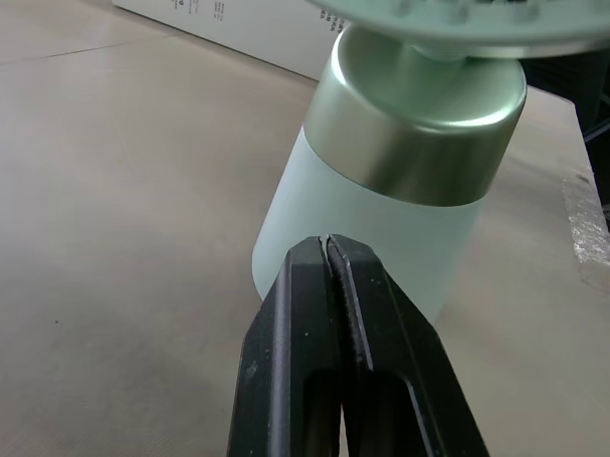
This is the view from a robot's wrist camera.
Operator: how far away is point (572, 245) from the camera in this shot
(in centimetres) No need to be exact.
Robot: 24 centimetres from the camera.
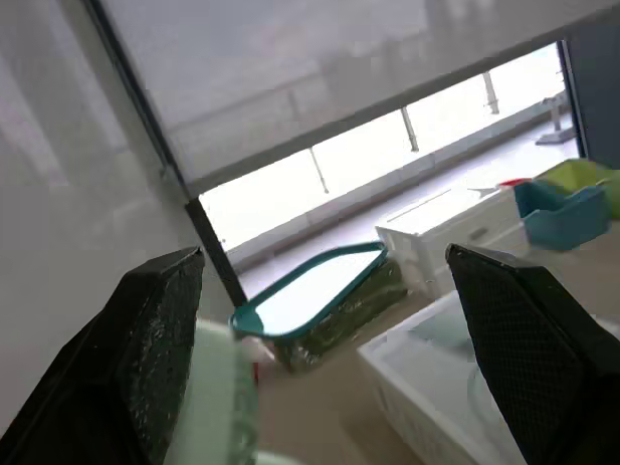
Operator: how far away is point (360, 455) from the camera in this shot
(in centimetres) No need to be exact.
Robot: 36 centimetres from the camera.
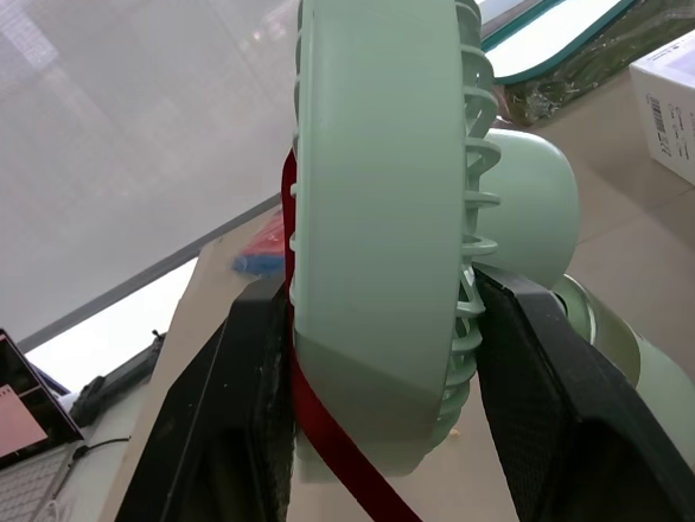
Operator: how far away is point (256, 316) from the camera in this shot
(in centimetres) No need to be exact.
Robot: 7 centimetres from the camera.
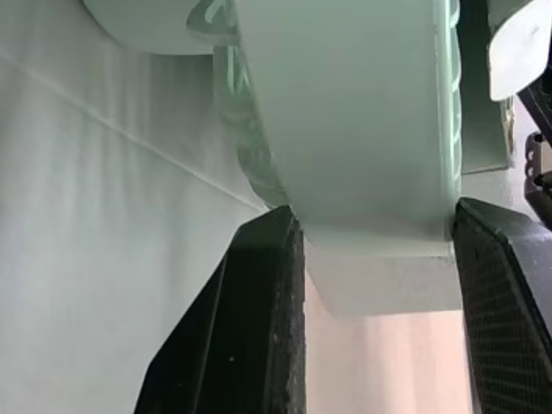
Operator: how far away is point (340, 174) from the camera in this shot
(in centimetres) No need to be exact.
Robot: 8 centimetres from the camera.
